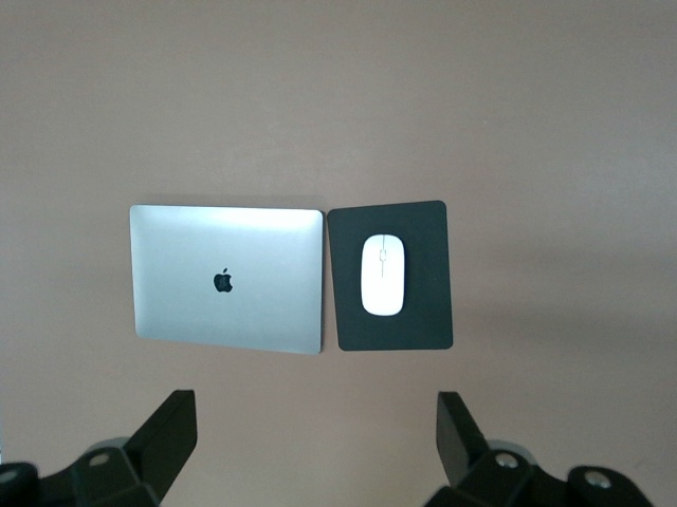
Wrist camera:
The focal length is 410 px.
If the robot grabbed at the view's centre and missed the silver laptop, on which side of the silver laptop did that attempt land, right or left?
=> Right.
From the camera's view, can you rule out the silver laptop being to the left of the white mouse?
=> No.
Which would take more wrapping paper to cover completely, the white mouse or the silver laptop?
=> The silver laptop.
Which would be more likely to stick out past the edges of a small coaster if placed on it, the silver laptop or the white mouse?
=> The silver laptop.
